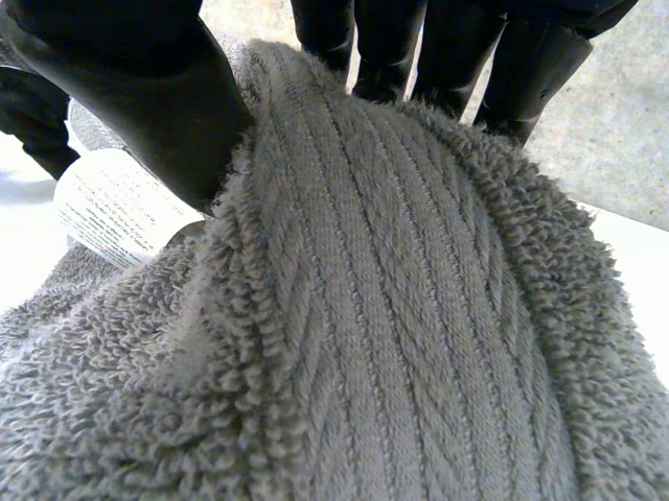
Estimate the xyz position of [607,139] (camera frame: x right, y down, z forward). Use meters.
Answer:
(0.377, -0.147, 0.555)

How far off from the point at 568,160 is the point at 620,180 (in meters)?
0.071

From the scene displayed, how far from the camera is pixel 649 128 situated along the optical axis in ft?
1.729

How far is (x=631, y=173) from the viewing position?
554mm

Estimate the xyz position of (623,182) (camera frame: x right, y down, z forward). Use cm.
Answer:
(40.4, -9.0, 56.2)

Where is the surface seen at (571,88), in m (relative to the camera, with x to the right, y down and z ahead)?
(0.329, -0.218, 0.558)

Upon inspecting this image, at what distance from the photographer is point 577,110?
0.563 m

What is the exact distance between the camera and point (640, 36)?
502 mm

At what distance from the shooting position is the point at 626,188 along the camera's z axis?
56.2 cm

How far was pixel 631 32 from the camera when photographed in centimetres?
50.5

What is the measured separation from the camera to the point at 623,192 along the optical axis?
0.566m

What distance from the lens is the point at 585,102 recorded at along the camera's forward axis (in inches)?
21.85

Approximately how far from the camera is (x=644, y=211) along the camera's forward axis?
0.560 meters

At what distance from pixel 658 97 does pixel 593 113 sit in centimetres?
6.9
